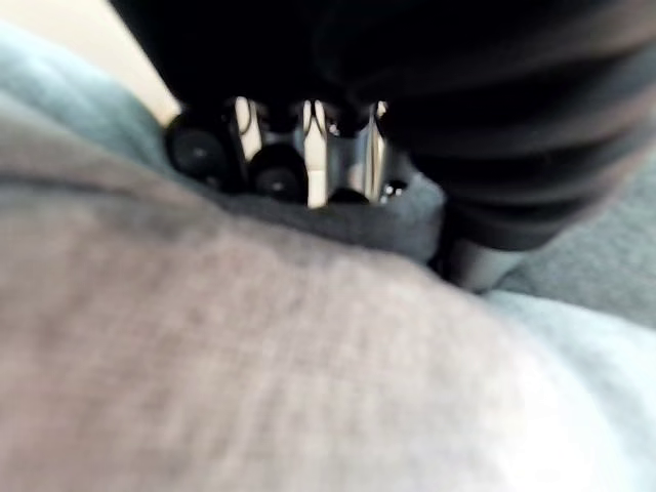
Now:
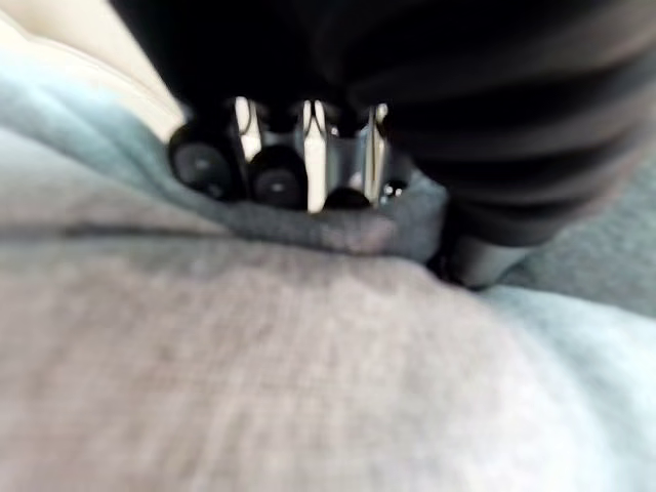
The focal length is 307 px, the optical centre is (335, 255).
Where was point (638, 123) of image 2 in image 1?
on the gripper
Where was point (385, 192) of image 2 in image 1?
on the gripper
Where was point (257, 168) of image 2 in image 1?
on the gripper
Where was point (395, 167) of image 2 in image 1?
on the gripper
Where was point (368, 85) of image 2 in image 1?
on the gripper
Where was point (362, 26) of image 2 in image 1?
on the gripper
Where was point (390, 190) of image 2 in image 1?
on the gripper
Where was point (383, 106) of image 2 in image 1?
on the gripper
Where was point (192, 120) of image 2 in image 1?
on the gripper
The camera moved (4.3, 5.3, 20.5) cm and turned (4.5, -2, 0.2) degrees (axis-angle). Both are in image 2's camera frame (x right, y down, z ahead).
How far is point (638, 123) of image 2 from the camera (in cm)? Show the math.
Same point in image 1: it moves with the camera, so can't triangulate
Estimated depth ≈ 3.9 cm
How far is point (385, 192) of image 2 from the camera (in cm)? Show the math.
Same point in image 1: it moves with the camera, so can't triangulate
Estimated depth ≈ 9.5 cm
